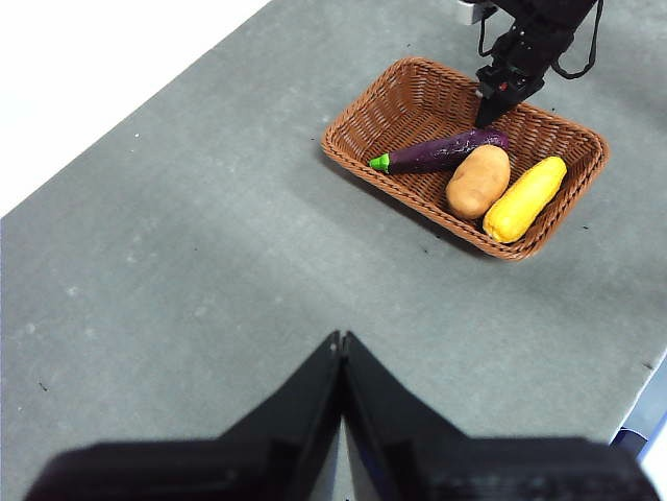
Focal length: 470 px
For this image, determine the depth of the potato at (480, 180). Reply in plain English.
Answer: The potato at (480, 180) sits about 51.6 cm away.
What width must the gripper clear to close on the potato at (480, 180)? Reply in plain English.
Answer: Probably around 5.5 cm.
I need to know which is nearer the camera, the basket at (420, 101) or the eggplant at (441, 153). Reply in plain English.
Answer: Pretty sure it's the eggplant.
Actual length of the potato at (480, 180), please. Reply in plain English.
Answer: Estimated 9.0 cm.
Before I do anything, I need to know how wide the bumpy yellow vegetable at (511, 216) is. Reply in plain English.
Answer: Looks like 4.1 cm.
